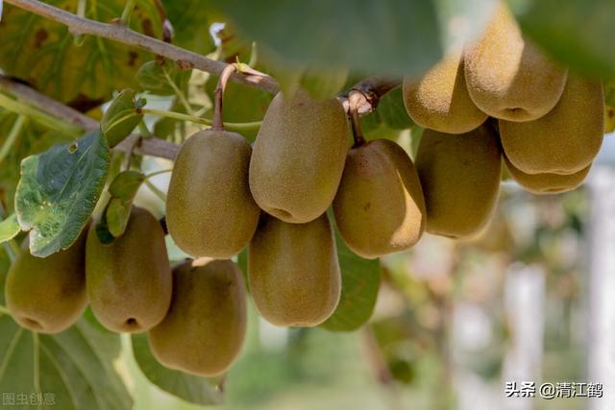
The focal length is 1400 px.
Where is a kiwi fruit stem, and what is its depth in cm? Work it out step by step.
Location: (221, 96)
Opposite edges: (214, 129), (229, 64)
Apparent size = sqrt((229 - 214)^2 + (129 - 64)^2) = 67 px
Real size: about 3.6 cm
Depth = focal length * real size / apparent size = 1400 * 3.6 / 67 = 75.2 cm
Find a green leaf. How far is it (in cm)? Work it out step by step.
Location: (61, 191)
Opposite edges: (30, 251), (94, 131)
Apparent size = sqrt((94 - 30)^2 + (251 - 131)^2) = 136 px
Real size: about 7.3 cm
Depth = focal length * real size / apparent size = 1400 * 7.3 / 136 = 75.1 cm
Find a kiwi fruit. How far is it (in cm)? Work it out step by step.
Location: (299, 156)
Opposite edges: (284, 221), (312, 99)
Apparent size = sqrt((312 - 284)^2 + (221 - 99)^2) = 125 px
Real size: about 6.3 cm
Depth = focal length * real size / apparent size = 1400 * 6.3 / 125 = 70.6 cm
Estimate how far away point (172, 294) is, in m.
0.826
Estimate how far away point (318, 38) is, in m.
0.513
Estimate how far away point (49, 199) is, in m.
0.755
